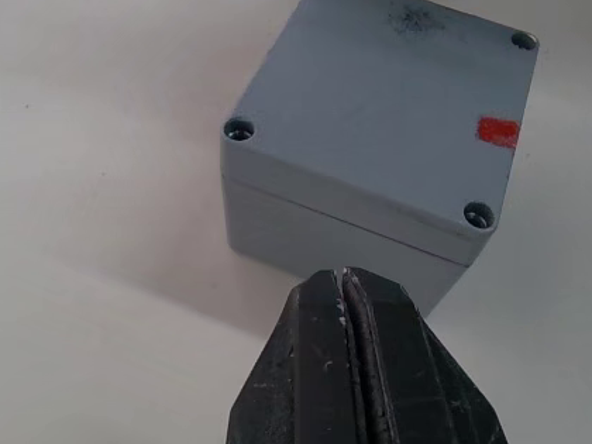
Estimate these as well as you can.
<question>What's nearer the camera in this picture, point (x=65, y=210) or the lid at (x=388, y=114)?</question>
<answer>lid at (x=388, y=114)</answer>
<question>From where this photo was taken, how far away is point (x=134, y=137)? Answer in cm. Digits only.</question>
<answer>19.7</answer>
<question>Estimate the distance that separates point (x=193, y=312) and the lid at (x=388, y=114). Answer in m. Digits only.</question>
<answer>0.081</answer>
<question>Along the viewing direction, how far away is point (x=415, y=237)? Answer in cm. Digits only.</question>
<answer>13.6</answer>
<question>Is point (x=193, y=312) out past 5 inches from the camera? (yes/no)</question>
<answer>Yes.</answer>
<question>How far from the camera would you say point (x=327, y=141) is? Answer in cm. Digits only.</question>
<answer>13.6</answer>
